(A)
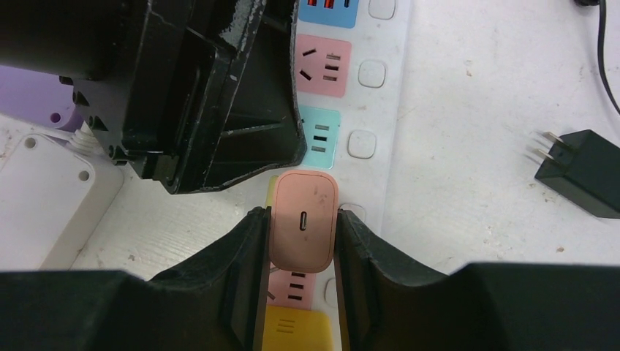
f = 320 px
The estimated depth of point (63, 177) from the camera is 0.177 metres.
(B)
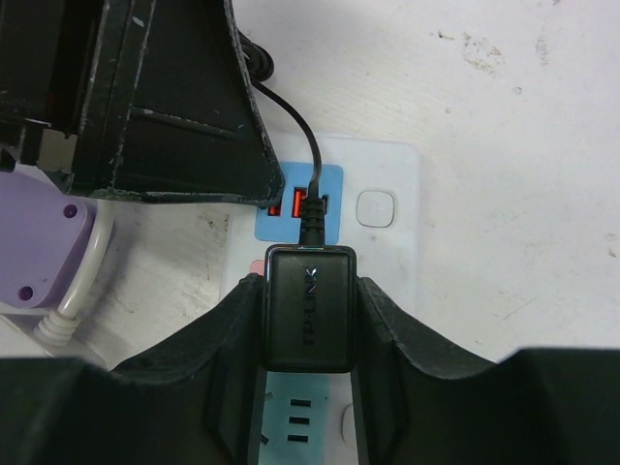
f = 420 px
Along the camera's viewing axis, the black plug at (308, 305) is 0.114 metres out.
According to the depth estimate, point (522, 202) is 0.202 metres from the camera.
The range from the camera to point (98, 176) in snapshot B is 0.102 metres.
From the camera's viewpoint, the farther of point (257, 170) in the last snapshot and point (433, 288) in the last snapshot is point (433, 288) in the last snapshot.
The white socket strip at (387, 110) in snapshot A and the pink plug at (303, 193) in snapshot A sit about 0.084 metres from each other.
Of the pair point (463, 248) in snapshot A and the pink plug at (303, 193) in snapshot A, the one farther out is point (463, 248) in snapshot A.
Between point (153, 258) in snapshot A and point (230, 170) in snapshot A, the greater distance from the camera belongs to point (153, 258) in snapshot A.
